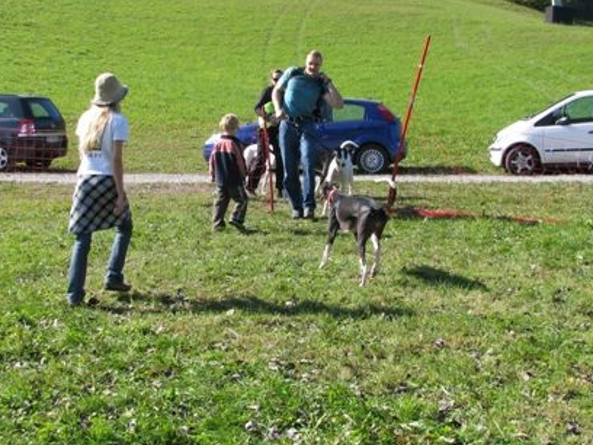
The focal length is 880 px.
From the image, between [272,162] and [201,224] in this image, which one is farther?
[272,162]

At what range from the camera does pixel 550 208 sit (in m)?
12.7

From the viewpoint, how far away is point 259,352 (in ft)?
20.2

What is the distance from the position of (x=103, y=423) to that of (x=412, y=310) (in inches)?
115

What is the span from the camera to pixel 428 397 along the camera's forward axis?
541 centimetres

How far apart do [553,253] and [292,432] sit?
4.84m

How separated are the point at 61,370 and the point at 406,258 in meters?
4.13

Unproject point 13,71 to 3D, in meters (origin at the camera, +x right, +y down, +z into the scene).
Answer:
(-11.48, -6.11, 34.77)

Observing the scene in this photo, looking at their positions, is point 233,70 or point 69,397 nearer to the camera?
point 69,397

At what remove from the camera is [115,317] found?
6955mm

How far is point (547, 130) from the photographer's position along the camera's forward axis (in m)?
17.4

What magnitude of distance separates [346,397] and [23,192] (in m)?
11.2

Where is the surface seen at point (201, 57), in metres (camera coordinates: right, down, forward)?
(-4.43, -7.69, 40.44)

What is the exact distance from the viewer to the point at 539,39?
44851mm

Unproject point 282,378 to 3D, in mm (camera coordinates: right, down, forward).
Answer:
(-90, 999, 5647)

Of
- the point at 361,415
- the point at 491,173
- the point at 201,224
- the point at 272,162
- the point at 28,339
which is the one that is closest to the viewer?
the point at 361,415

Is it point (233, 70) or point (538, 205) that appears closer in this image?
point (538, 205)

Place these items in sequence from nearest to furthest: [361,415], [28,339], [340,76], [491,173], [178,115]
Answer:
[361,415], [28,339], [491,173], [178,115], [340,76]

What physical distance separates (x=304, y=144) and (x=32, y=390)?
6612 mm

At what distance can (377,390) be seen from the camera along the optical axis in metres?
5.54

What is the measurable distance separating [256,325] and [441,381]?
5.54ft

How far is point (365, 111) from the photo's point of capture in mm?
17577

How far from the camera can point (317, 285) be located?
787cm
